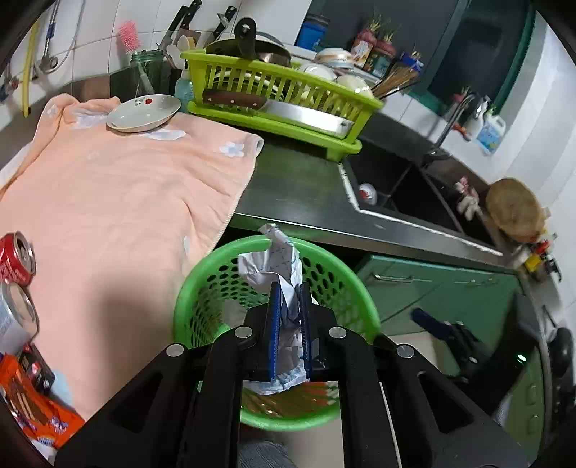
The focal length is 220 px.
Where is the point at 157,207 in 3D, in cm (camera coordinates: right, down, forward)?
(-17.3, -3.4, 25.0)

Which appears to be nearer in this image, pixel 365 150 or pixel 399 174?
pixel 365 150

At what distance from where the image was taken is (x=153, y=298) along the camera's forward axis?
0.610 feet

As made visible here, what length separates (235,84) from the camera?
1.148 feet

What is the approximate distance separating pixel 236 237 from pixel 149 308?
7.00 inches

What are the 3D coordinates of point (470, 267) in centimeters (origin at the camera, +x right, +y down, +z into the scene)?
(51.9, 9.8, 48.0)

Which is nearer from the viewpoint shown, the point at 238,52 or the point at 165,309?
the point at 165,309

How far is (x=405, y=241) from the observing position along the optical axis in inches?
15.29

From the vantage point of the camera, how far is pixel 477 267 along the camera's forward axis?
49.0 centimetres

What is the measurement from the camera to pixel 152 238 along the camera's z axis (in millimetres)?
223

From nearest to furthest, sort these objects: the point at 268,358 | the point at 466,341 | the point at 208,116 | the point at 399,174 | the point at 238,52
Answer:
the point at 268,358, the point at 466,341, the point at 238,52, the point at 208,116, the point at 399,174

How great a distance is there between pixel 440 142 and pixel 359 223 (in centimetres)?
63.1

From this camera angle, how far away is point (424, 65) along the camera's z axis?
0.57 meters

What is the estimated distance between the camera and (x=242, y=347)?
69mm

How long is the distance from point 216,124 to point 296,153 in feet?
0.61

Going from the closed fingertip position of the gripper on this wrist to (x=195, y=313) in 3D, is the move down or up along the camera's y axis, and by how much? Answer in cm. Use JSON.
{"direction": "down", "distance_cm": 6.9}

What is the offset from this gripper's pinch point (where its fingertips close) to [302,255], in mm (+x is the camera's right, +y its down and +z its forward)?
(20, 0, 216)

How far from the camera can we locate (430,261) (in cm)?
45.1

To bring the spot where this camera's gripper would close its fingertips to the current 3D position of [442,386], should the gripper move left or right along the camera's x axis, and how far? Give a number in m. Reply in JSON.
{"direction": "right", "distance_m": 0.047}

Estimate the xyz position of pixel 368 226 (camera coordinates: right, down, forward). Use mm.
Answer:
(139, -12, 377)

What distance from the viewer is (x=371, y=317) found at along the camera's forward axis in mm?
291

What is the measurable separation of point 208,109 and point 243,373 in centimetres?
44.3

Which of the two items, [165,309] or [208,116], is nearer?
[165,309]

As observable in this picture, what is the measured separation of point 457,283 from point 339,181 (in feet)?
1.74

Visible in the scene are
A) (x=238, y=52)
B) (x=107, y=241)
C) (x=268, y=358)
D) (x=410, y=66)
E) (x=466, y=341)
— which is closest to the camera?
(x=268, y=358)

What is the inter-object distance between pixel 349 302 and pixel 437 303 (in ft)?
1.91

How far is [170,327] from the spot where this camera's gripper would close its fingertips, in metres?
0.16
